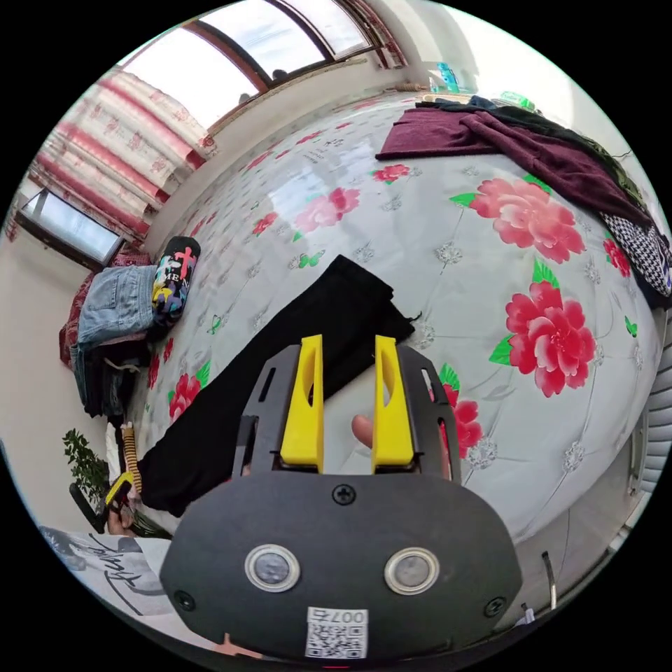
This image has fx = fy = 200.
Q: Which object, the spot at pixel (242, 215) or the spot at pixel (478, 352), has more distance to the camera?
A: the spot at pixel (242, 215)
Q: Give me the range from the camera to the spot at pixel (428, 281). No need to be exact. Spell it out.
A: ten inches
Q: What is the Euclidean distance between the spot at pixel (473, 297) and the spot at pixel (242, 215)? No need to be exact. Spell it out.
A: thirty-three inches
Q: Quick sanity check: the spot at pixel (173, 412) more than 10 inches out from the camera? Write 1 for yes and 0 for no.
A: 1
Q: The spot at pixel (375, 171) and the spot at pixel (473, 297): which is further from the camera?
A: the spot at pixel (375, 171)
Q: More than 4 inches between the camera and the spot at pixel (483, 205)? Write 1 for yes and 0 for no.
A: 1
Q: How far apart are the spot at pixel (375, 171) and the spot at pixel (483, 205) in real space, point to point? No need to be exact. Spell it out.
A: twelve inches
